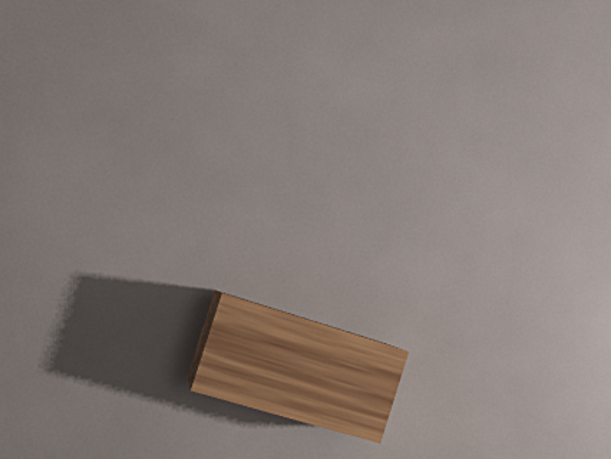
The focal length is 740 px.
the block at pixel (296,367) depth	0.257 m.
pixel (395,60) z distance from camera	0.299 m.
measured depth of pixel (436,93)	0.302 m.
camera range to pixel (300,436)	0.285 m.
